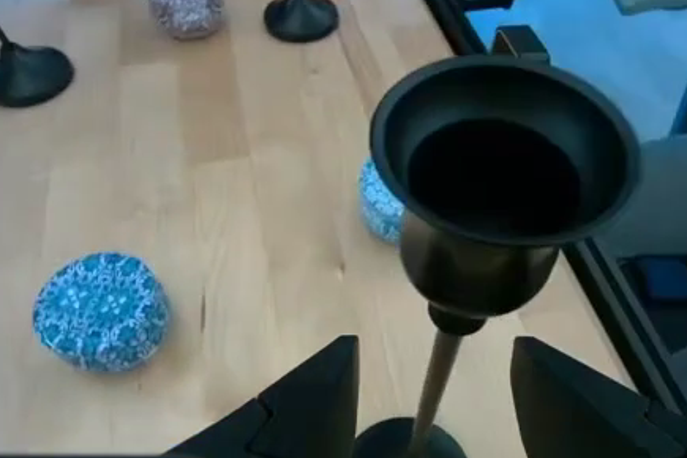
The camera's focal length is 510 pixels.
1. Is the fingertip distance to the small round blue patterned tin located at (100, 318) shorter than 330 millimetres? Answer yes or no.
Yes.
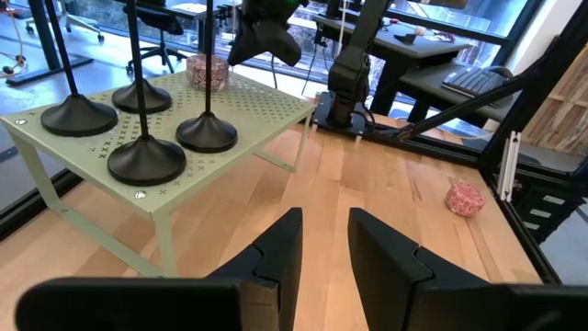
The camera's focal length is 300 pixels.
2. Is the fingertip distance to the stand located at (205, 133) shorter than 400 millimetres? Answer yes or no.
Yes.
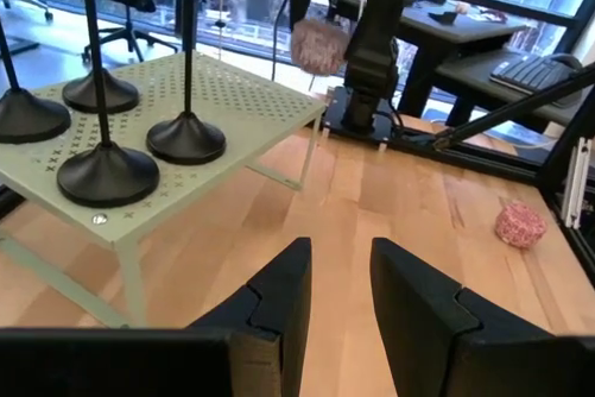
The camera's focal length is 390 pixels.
3. Is the fingertip distance to the stand located at (19, 119) shorter than 800 millimetres? Answer yes or no.
Yes.
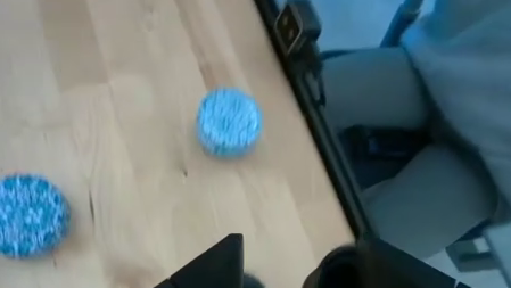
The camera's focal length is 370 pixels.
4. Is the fingertip distance to the small round blue patterned tin located at (19, 211) shorter than 200 millimetres? Answer yes or no.
No.
